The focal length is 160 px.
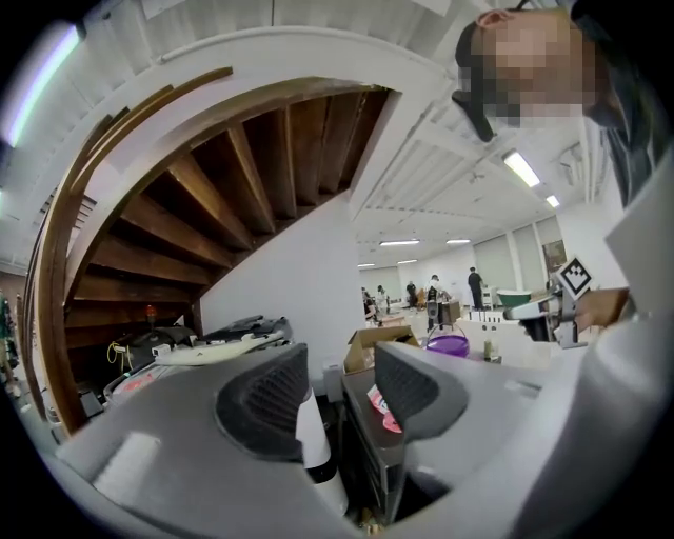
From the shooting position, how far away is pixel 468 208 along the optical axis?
9.100 feet

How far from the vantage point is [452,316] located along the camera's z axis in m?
3.671

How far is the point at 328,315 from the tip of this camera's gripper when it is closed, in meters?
1.600

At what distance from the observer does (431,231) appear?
155.67 inches

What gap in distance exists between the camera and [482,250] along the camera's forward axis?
15.136ft

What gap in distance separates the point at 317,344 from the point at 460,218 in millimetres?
4121

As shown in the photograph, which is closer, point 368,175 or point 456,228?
point 368,175

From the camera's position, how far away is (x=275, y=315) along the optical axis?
4.868ft

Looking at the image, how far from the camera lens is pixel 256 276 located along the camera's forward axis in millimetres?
1477

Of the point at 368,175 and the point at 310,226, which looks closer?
the point at 368,175

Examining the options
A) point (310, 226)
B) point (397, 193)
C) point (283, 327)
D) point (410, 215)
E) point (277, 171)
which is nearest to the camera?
point (277, 171)

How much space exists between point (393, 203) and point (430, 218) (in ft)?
4.283

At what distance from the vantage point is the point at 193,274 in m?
1.068

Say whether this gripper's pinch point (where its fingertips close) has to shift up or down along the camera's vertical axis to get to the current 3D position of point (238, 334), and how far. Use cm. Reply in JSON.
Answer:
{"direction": "down", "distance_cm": 36.0}

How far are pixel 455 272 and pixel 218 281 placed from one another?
6497 mm

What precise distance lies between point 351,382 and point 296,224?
1508 millimetres

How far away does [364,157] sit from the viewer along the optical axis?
131.9 centimetres

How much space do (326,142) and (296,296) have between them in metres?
1.405

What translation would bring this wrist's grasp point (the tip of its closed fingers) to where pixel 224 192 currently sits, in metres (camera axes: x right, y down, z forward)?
(-0.709, -0.516, 0.678)

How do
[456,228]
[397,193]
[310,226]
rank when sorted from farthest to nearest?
[456,228], [397,193], [310,226]

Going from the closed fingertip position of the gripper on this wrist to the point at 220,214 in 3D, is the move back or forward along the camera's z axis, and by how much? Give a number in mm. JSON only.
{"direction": "forward", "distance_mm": 713}

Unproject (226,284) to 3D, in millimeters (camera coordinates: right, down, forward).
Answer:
(-1131, 168, 1389)

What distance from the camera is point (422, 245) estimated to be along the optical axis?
4.659 meters

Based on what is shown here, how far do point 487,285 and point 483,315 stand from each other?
3.207 m

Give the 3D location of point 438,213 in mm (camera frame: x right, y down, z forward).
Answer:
(2092, -1169, 2969)

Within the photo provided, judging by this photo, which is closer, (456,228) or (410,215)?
(410,215)

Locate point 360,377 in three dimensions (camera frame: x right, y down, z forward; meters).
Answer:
(0.097, 0.519, 0.662)
